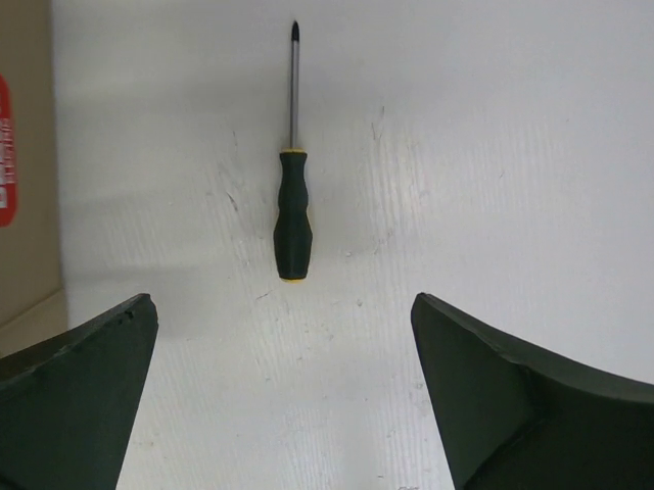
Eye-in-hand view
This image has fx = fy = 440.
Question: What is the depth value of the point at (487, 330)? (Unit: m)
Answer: From the lens, the point at (487, 330) is about 0.108 m away.

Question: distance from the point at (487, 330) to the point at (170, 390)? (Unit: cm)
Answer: The distance from the point at (487, 330) to the point at (170, 390) is 28.1 cm.

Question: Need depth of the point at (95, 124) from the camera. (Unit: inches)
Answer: The estimated depth of the point at (95, 124) from the camera is 10.6 in.

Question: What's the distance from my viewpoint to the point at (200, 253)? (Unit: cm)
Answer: The camera is separated from the point at (200, 253) by 29.5 cm.

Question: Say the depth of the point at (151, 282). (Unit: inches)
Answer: Along the camera's viewing axis, the point at (151, 282) is 11.8 in out.

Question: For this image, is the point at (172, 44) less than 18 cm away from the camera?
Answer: no

